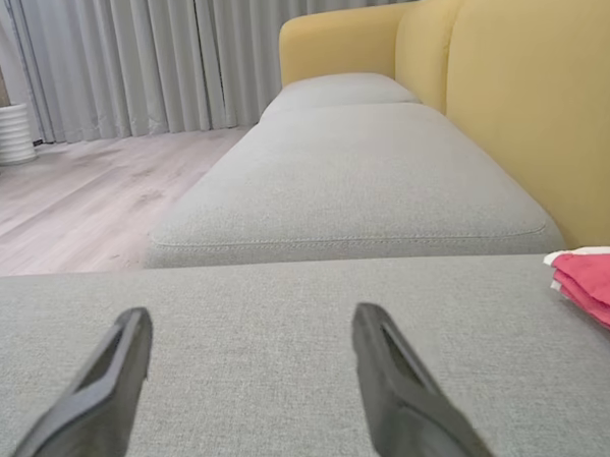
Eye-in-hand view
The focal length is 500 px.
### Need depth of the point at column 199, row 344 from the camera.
0.32 m

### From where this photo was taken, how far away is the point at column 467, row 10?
1.39 m

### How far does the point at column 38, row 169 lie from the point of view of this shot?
2.86 m

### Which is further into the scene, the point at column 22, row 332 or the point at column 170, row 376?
The point at column 22, row 332

